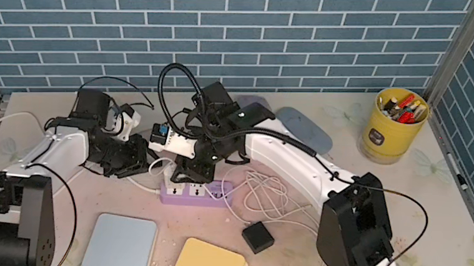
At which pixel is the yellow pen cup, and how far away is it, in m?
(396, 121), 0.990 m
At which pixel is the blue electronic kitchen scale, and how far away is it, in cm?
(117, 258), 90.8 cm
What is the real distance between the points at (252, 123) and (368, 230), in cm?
23.7
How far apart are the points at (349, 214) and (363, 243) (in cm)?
6.3
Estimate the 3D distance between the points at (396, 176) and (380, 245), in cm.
49.5
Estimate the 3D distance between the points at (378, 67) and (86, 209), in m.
0.821
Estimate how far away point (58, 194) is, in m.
1.034
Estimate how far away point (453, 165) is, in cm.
115.8
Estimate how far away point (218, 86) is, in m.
0.826
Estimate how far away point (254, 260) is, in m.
0.939
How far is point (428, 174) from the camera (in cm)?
109.1
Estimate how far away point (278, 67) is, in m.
1.202
